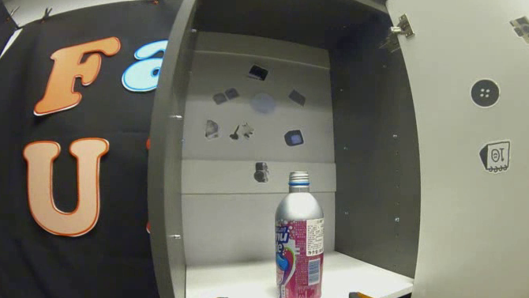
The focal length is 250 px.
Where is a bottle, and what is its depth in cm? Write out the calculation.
Position in the image: (298, 212)
Endpoints: (275, 239), (323, 239)
Apparent span = 323 − 275 = 48 px
True span ≈ 6.1 cm
Distance = focal length × true span ÷ apparent span = 250 × 6.1 ÷ 48 = 31.8 cm
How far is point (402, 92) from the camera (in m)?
0.394
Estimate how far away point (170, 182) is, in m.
0.253
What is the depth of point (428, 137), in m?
0.339
